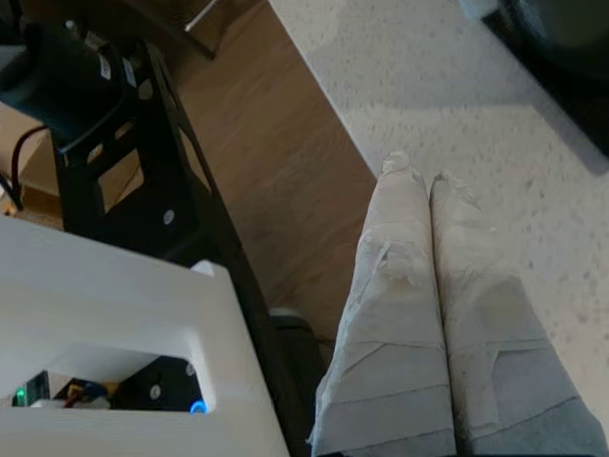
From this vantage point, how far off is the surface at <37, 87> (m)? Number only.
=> 0.483
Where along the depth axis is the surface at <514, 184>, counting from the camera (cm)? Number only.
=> 27.7
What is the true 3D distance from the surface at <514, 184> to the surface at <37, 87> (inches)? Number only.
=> 15.7
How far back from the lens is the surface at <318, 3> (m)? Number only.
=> 0.409
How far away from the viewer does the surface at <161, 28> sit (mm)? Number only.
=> 1981
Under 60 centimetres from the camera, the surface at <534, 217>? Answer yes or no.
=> Yes
